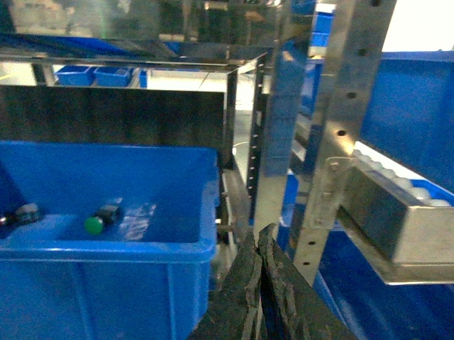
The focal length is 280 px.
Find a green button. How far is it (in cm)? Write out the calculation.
Pixel: (93, 223)
Edge pixels: (84, 225), (103, 225)
Apparent span = 103 − 84 = 19 px
Actual span ≈ 3.6 cm
Depth = focal length × actual span ÷ apparent span = 280 × 3.6 ÷ 19 = 53.1 cm
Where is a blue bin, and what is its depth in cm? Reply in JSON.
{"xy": [131, 281], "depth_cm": 30.0}
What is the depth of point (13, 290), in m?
0.30
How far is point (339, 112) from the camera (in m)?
0.35
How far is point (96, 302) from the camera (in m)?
0.31
